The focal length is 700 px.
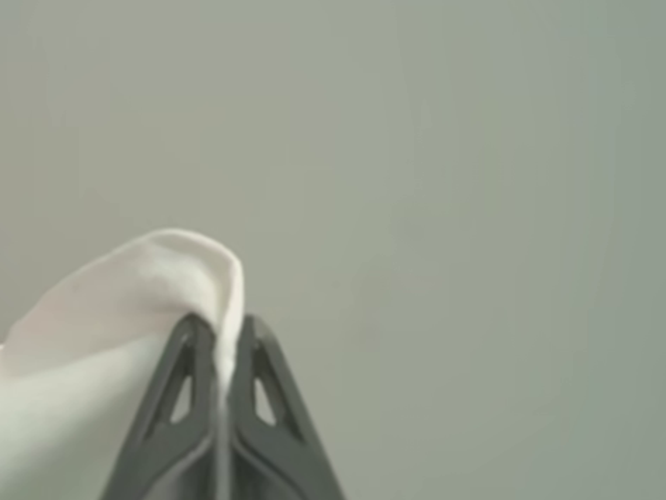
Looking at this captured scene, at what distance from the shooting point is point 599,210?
0.329 metres

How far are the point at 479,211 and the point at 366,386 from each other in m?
0.096

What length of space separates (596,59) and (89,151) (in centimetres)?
22.3

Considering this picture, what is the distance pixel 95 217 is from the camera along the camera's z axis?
1.013 ft

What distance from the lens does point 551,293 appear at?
0.335 meters

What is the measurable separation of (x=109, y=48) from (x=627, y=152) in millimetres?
230

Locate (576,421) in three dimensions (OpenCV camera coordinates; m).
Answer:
(0.111, 0.080, 0.346)

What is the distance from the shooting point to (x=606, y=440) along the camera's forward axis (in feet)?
1.144

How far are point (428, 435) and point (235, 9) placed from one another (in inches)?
8.61

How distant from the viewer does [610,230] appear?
0.331 metres

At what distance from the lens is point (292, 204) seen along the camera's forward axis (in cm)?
31.9

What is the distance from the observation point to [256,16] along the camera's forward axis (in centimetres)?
30.6

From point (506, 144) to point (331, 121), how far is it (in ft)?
0.249

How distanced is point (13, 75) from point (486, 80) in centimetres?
21.0

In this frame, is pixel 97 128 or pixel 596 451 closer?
pixel 97 128

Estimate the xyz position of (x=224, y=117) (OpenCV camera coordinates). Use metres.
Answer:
(-0.049, -0.060, 0.310)

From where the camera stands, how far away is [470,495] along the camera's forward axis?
353mm

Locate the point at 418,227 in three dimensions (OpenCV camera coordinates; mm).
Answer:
(37, -10, 326)

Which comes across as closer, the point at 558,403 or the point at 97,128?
the point at 97,128

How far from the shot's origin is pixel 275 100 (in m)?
0.311
